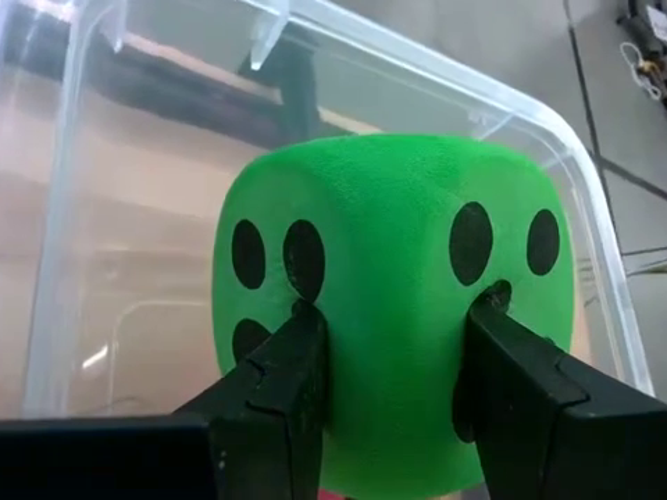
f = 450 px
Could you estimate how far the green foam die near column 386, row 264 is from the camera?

It's about 8.4 centimetres away.

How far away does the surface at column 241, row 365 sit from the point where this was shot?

It's 7.3 centimetres away.

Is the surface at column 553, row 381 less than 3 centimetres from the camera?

no

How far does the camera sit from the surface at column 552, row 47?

Somewhere near 263.9 centimetres.

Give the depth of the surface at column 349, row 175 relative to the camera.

8.8 centimetres or so.

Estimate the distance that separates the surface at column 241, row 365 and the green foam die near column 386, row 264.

My estimate is 3.1 centimetres.

